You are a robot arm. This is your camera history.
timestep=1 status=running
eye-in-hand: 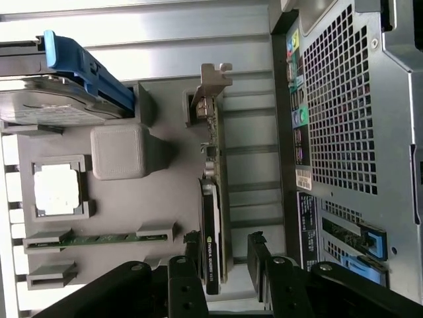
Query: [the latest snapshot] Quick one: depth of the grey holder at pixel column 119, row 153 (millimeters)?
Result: 134 mm.
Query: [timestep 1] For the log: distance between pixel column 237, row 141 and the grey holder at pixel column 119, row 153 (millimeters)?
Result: 167 mm.
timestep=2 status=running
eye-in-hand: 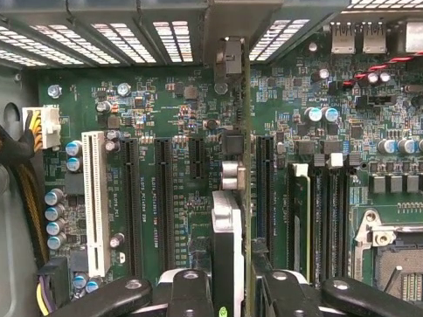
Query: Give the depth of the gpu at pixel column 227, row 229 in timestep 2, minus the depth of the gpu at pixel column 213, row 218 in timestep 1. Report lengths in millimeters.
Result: -67 mm.
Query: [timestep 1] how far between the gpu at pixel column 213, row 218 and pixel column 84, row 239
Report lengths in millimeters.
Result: 147 mm.
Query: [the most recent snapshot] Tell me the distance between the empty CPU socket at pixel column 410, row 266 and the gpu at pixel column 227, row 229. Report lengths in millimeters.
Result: 154 mm.
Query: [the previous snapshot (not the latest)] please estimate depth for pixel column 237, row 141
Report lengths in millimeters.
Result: 281 mm.
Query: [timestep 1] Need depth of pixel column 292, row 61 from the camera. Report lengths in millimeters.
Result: 245 mm.
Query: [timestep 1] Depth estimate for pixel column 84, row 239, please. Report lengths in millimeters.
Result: 261 mm.
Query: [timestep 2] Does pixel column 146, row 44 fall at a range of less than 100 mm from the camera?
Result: No.
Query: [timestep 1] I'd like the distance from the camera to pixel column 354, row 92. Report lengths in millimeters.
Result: 156 mm.
